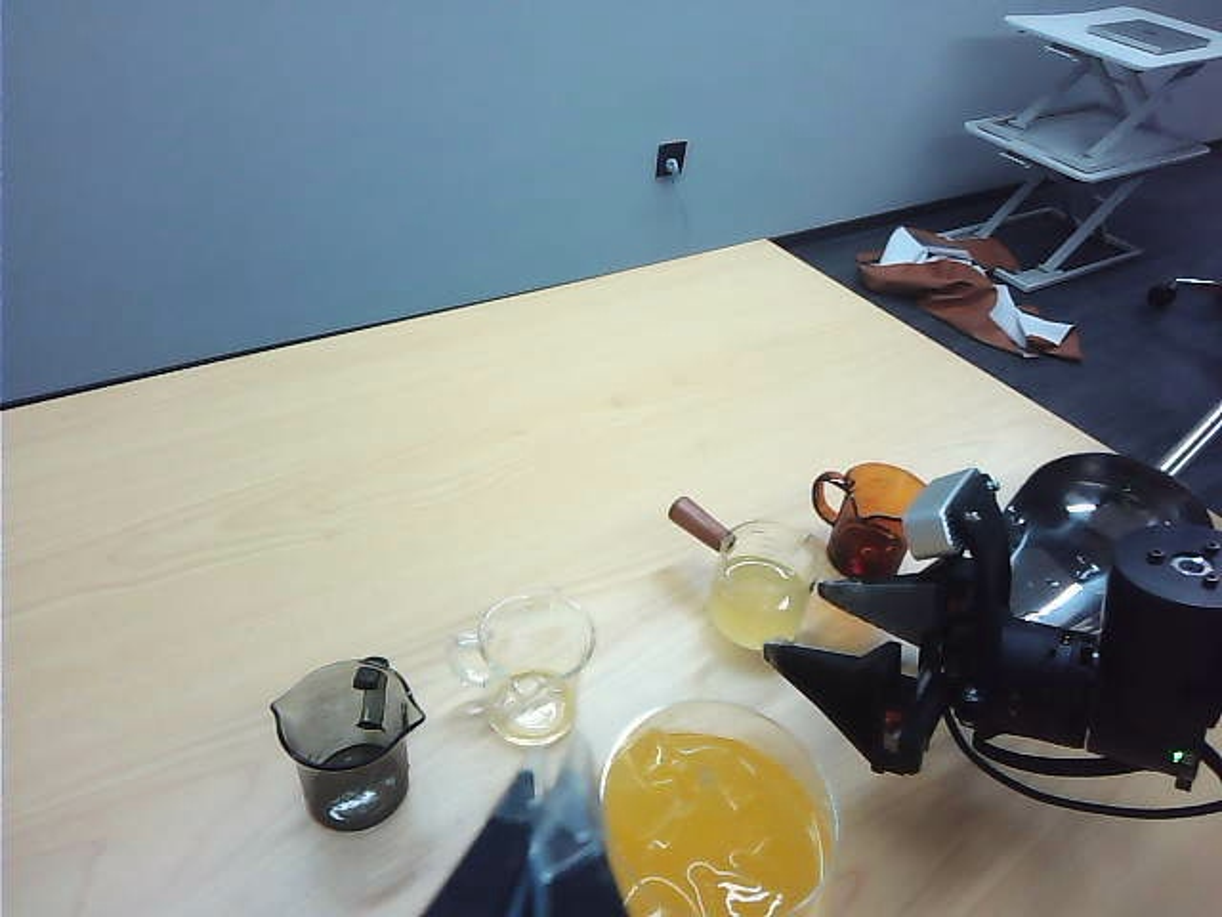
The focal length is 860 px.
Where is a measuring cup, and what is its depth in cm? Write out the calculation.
Location: (527, 648)
Edges: (484, 699), (593, 628)
Span in pixels = √((593 - 484)² + (699 - 628)²) = 130 px
True span ≈ 7.9 cm
Depth = focal length × true span / span in pixels = 860 × 7.9 / 130 = 52.3 cm
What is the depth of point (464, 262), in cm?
218.0
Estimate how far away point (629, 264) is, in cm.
250.8
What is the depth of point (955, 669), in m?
0.427
